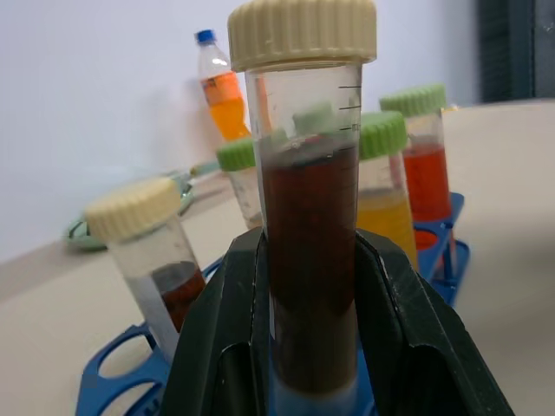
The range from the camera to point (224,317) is 6 centimeters.
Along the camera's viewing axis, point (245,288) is 7 centimeters out.
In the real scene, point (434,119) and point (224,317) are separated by 18 centimeters, point to point.
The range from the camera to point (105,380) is 15 centimeters.
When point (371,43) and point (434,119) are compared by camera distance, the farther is point (434,119).
